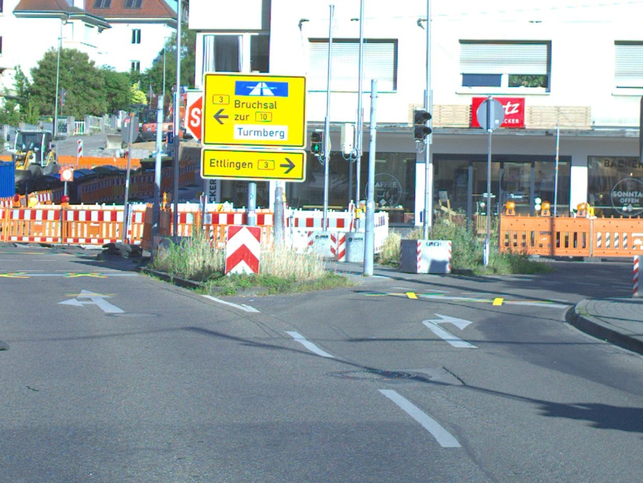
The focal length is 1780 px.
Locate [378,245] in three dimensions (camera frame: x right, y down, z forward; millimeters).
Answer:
(1181, 83, 36921)

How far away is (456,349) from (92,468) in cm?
853

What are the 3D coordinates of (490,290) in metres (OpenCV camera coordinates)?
(2.65, 0.77, 28.09)

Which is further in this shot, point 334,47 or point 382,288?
point 334,47

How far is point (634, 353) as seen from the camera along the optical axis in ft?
59.2

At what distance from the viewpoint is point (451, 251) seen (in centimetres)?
3277

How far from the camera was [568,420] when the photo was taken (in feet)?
39.7

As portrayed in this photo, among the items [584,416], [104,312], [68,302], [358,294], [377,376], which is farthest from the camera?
[358,294]

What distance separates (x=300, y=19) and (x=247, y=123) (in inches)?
827

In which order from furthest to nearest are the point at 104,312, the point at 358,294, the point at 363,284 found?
1. the point at 363,284
2. the point at 358,294
3. the point at 104,312

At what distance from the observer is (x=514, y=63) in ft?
160

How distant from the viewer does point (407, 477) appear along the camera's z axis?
9.70 m

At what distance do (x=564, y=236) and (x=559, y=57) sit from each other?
808cm

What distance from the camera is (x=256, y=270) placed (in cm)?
2679

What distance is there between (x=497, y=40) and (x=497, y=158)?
3.20 m

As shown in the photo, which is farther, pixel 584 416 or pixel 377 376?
pixel 377 376

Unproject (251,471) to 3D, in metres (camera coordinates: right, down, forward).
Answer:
(-0.39, 1.25, 9.79)

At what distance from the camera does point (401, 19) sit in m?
49.1

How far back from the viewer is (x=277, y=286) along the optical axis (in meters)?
26.3

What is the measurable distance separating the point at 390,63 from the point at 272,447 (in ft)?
129

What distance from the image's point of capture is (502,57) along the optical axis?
160 feet

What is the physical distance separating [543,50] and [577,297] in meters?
22.3
